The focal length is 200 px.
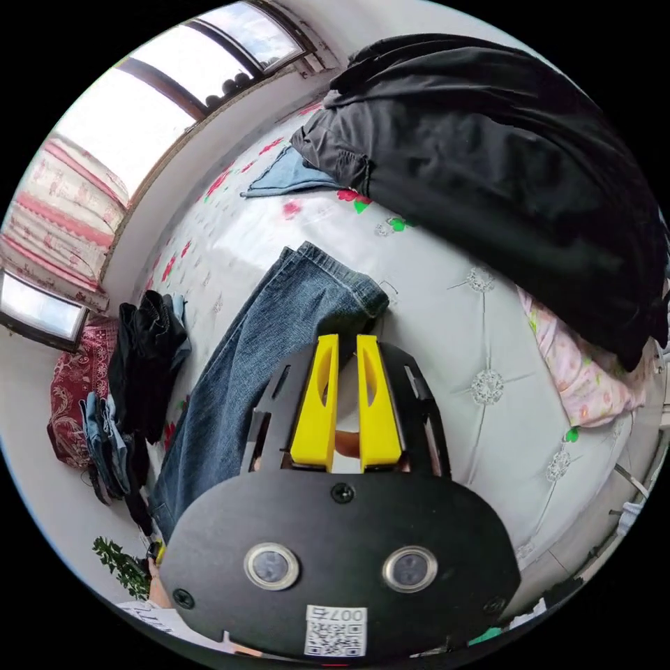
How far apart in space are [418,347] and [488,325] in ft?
0.267

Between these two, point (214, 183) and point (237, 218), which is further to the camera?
point (214, 183)

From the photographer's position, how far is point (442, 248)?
20.6 cm

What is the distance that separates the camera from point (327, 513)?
40 mm

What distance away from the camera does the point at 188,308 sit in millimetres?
450

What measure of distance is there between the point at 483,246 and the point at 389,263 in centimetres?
11.5

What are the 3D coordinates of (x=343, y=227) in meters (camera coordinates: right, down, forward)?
(0.011, -0.180, 0.279)

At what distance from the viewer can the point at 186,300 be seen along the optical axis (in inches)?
18.43

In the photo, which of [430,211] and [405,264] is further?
[405,264]

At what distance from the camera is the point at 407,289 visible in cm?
21.5

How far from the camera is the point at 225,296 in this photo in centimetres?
37.0

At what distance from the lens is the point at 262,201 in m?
0.426

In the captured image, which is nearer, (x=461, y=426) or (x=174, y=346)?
(x=461, y=426)

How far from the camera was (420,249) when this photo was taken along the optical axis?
219 millimetres

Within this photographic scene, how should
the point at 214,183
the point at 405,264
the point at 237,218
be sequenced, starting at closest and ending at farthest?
the point at 405,264
the point at 237,218
the point at 214,183

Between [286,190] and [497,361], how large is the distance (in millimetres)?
513

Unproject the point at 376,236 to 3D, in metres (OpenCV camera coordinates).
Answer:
(0.056, -0.147, 0.250)

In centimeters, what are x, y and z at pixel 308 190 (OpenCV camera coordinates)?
(-6.0, -32.6, 35.0)

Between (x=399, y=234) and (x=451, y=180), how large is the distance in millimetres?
105

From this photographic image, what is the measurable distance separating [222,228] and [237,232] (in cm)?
12.6

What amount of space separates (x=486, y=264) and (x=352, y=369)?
20.4 centimetres

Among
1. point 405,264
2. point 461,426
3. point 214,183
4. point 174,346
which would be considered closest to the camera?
point 461,426

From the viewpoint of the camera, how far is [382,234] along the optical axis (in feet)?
0.811
